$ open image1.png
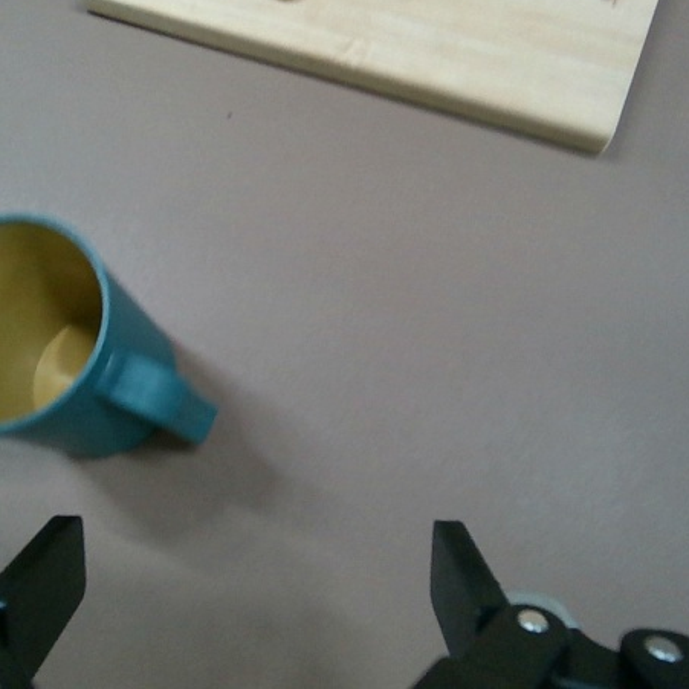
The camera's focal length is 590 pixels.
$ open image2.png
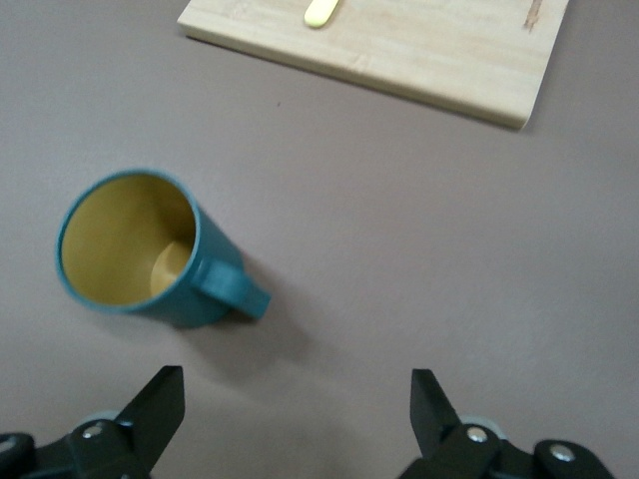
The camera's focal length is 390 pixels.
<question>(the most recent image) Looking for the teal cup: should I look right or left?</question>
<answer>left</answer>
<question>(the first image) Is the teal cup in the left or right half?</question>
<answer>left</answer>
